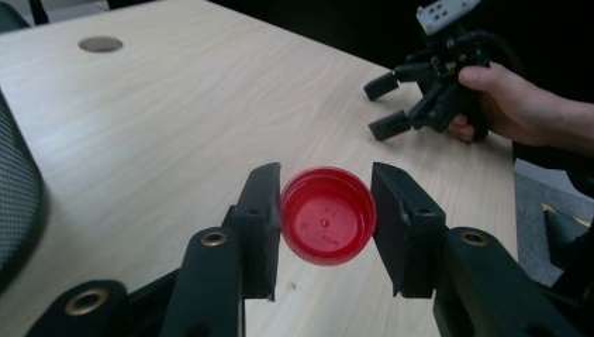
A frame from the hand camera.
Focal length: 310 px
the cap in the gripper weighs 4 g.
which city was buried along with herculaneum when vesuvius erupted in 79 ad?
pompeii
Checking: how far is the spot at pixel <209, 262> from my camera right now?
0.062 m
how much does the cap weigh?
4 g
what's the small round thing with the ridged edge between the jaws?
it's a plastic bottle cap.
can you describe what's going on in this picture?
a black gripper is holding a red plastic cap above a light wood-patterned table. at the upper right, someone's hand is holding another black gripper over the table. there's grey flooring past the table's edge and a dark mesh object on the left.
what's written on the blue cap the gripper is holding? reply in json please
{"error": "the cap is red, not blue", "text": null}
Estimate depth: the red bottle cap located at <325, 215>.
0.096 m
Quick one: depth of the spot at pixel <524, 224>?
1.195 m
